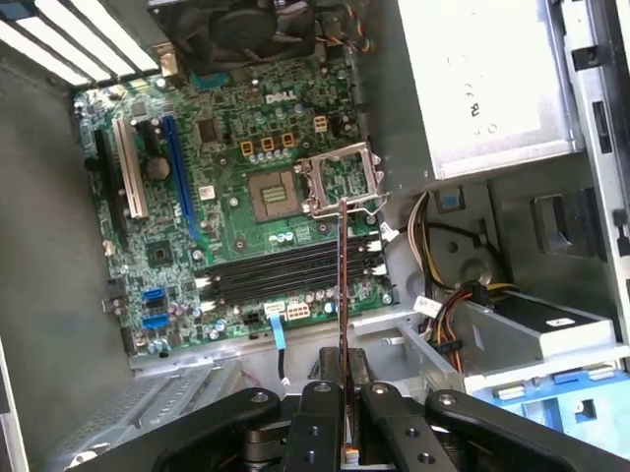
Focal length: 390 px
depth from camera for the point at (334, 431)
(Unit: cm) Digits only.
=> 9.0
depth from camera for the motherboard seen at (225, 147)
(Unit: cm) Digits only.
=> 34.6
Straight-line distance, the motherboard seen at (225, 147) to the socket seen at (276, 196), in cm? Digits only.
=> 6.2
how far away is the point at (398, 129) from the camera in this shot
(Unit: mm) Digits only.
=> 256
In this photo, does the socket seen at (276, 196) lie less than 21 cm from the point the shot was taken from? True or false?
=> False.
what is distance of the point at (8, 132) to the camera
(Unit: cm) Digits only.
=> 26.4
